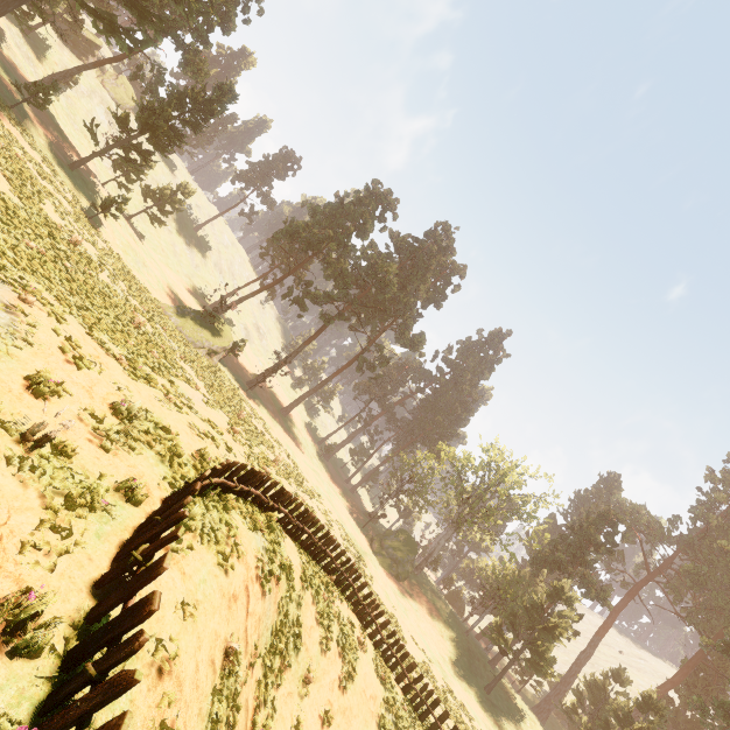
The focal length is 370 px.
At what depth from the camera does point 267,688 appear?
10.5 metres

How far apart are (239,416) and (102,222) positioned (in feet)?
72.5

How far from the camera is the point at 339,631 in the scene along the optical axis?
15.8 metres

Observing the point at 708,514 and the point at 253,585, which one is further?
the point at 708,514

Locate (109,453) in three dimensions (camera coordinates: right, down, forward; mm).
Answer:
(-5287, 1819, 7752)

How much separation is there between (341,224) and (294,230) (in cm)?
607

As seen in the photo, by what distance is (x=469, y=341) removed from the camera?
7411 centimetres

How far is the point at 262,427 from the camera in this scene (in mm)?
35882

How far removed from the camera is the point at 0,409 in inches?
251

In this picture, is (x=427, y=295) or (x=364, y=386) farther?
(x=364, y=386)

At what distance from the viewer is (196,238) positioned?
6871cm

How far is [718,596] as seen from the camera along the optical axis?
46.1 metres

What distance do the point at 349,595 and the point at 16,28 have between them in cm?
6255

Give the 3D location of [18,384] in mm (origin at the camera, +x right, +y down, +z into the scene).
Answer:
(-6692, 370, 7250)

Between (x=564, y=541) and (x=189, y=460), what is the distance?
5118cm

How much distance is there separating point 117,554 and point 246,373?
48297 mm

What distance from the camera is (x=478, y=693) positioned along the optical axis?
36087 mm

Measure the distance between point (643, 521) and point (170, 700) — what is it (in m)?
73.6

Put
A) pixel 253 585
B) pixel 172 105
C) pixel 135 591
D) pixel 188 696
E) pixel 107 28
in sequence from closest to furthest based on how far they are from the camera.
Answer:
1. pixel 135 591
2. pixel 188 696
3. pixel 253 585
4. pixel 107 28
5. pixel 172 105

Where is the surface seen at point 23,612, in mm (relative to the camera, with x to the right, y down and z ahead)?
(-3910, 2842, 4309)

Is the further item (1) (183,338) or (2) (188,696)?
(1) (183,338)

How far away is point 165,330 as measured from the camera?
27586 millimetres

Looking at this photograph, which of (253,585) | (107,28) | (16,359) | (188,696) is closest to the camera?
(188,696)
